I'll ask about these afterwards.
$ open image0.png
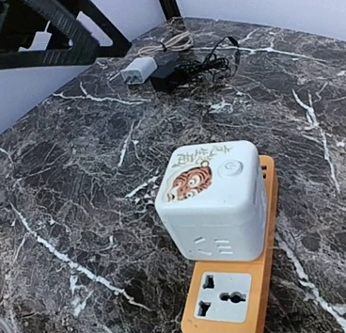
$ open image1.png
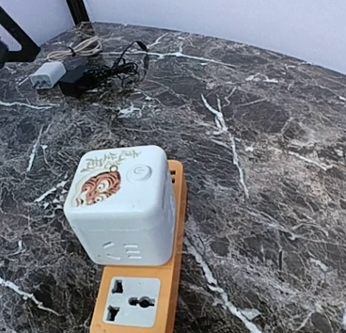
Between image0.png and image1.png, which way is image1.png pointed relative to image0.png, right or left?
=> Right.
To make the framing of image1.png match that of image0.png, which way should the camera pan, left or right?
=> Left.
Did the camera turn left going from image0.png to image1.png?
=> No.
